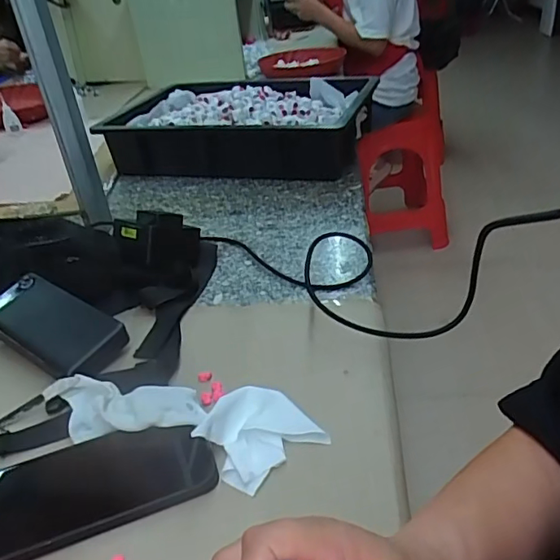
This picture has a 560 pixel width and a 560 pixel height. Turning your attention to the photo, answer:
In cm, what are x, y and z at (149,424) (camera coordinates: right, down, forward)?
(-10.0, 11.0, 40.7)

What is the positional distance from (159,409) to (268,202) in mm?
453

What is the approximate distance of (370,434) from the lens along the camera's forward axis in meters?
0.403

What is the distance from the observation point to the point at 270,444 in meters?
0.390

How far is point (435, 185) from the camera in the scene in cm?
232.9

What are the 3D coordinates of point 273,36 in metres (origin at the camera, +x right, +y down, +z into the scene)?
(-0.025, -0.991, 2.164)

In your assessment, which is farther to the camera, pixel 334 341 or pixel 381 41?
pixel 381 41

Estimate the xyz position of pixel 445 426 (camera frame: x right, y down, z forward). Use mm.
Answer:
(417, 368, 1341)

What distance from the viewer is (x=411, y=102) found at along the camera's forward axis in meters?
1.918

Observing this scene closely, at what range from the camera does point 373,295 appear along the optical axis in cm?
55.5

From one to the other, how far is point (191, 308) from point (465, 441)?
1.020 metres

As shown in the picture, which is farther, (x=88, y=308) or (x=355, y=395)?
(x=88, y=308)

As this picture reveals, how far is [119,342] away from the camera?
0.511m

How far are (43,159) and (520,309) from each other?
1252 mm

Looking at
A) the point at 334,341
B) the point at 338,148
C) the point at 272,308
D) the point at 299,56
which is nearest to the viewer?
the point at 334,341

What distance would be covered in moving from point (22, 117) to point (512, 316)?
1.403 meters

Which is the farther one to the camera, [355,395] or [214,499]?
[355,395]

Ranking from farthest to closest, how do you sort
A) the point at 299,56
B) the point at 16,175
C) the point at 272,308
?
the point at 299,56, the point at 16,175, the point at 272,308

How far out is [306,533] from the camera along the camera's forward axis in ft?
0.759

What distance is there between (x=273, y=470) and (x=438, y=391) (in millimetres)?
1053

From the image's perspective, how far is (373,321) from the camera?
0.548 meters

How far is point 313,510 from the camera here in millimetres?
370

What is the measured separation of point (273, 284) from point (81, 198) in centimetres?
33.2
